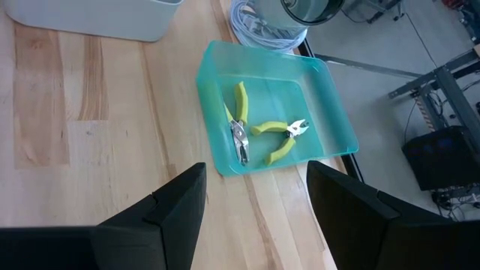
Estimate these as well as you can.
How much more must the gripper move forward for its fingers to be level with the teal tray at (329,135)? Use cm. A rough figure will do.

34 cm

Find the left/right offset of the teal tray relative to the tips of the gripper. Use cm. A rough figure will do.

right by 16 cm

